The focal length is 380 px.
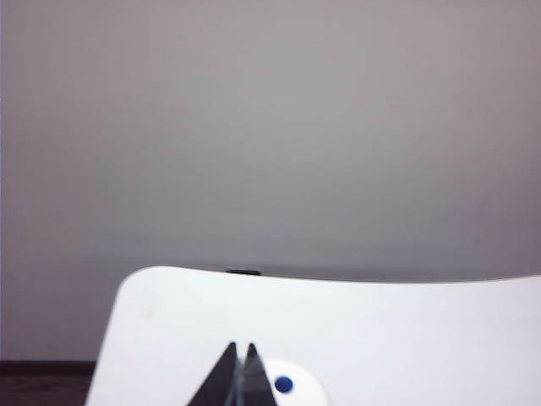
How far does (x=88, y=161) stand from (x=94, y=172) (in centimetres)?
2.7

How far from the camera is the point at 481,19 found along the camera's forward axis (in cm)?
69.6

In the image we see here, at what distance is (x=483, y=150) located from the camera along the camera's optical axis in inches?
32.56

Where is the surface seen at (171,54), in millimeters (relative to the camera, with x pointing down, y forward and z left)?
(-263, 677, 187)

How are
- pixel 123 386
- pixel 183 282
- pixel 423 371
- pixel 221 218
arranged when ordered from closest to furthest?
pixel 123 386 < pixel 423 371 < pixel 183 282 < pixel 221 218

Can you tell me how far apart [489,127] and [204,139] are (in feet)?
1.927

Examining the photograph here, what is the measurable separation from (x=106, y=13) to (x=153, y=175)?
0.302 meters

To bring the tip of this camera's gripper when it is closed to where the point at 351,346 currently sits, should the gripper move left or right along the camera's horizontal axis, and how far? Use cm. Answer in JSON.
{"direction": "right", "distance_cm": 9.6}

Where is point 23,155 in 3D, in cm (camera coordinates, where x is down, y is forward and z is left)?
(-9.4, 74.5, 49.1)

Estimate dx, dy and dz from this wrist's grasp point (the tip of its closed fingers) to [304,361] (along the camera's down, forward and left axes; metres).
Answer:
(0.134, 0.326, -0.039)

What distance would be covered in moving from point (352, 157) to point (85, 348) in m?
0.885

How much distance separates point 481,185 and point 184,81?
0.678m

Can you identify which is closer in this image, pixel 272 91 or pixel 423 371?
pixel 423 371

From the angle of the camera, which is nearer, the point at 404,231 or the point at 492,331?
the point at 492,331

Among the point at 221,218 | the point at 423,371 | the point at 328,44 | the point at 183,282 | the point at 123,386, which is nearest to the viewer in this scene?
the point at 123,386

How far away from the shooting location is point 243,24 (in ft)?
2.178

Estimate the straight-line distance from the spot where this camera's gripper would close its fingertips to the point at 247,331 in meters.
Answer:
0.369

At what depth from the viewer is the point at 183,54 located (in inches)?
26.73

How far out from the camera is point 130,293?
1.544 feet

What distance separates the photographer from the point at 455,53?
72.2cm

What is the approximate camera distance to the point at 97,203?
81.7cm

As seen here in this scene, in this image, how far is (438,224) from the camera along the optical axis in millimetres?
918

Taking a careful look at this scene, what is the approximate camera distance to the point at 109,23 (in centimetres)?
64.5

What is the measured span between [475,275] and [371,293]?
0.612 metres

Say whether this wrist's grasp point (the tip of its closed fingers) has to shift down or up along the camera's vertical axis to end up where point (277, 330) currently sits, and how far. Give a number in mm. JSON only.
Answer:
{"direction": "down", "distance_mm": 112}

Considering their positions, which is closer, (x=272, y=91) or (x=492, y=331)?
(x=492, y=331)

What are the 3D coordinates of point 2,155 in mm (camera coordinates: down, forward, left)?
(-94, 740, 528)
